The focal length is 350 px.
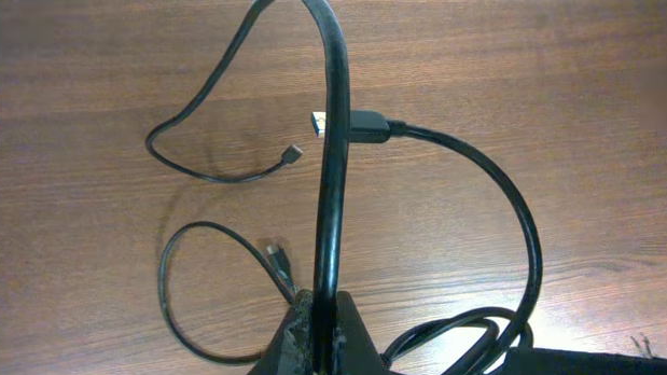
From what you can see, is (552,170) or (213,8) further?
(552,170)

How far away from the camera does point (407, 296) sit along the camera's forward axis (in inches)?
16.51

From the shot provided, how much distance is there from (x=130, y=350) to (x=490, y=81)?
1.782ft

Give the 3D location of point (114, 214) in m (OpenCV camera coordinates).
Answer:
(-0.244, 0.031, 0.386)

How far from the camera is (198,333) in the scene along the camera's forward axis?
38.3cm

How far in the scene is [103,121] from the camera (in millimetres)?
395

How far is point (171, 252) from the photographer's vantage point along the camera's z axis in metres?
0.389

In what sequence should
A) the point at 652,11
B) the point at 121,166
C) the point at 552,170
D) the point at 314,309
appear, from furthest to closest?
the point at 652,11 → the point at 552,170 → the point at 121,166 → the point at 314,309

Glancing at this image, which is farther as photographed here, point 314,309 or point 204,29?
point 204,29

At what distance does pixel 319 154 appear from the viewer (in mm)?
425

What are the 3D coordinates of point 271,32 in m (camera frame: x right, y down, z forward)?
(-0.078, -0.193, 0.434)

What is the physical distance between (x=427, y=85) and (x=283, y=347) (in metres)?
0.442

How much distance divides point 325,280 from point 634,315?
1.843 feet

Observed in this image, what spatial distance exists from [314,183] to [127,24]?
0.962 feet

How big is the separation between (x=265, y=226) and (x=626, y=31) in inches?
22.98

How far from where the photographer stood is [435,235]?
433 millimetres

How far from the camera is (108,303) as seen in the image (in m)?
0.374

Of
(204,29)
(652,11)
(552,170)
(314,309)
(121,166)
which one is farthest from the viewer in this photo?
(652,11)

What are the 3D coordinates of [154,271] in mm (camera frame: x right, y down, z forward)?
(-198, 93, 385)

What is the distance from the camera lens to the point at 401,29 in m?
0.459

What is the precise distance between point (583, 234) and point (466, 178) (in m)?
0.178

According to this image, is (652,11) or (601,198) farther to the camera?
(652,11)

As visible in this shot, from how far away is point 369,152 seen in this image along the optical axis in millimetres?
433
